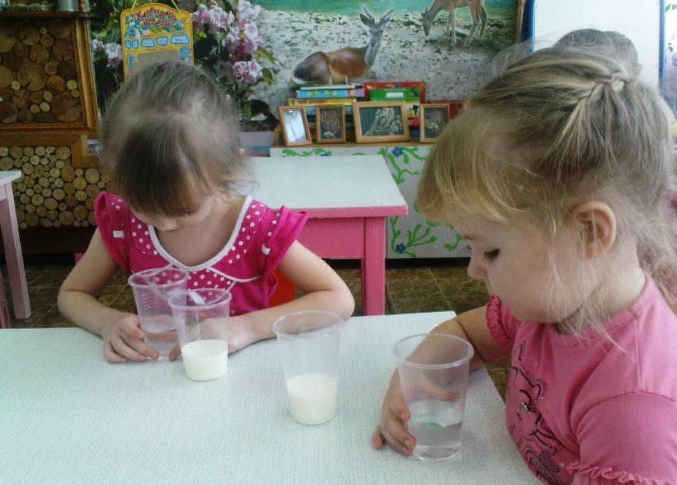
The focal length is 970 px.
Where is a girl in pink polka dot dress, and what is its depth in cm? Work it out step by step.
Location: (188, 216)
Endpoints: (123, 84), (251, 342)
Span in pixels = √((251 − 123)² + (342 − 84)²) = 288 px
Actual span ≈ 34.1 cm
Depth = focal length × actual span ÷ span in pixels = 970 × 34.1 ÷ 288 = 114.9 cm
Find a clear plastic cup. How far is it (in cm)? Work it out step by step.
Location: (434, 392)
Endpoints: (431, 333), (438, 461)
Span in pixels = √((438 − 431)² + (461 − 333)²) = 128 px
Actual span ≈ 11.7 cm
Depth = focal length × actual span ÷ span in pixels = 970 × 11.7 ÷ 128 = 88.7 cm
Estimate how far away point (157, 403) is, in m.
0.96
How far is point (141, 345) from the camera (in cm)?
104.1
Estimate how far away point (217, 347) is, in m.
1.01
